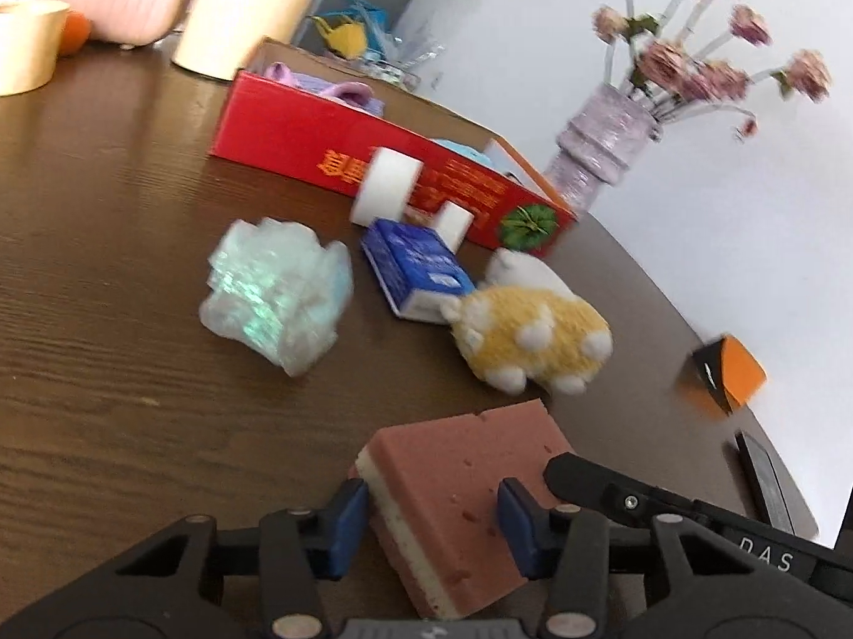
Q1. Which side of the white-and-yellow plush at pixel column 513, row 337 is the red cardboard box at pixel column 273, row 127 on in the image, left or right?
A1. left

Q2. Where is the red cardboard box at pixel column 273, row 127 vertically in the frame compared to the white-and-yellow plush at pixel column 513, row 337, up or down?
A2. up

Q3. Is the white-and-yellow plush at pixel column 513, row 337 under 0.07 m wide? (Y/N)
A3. Y

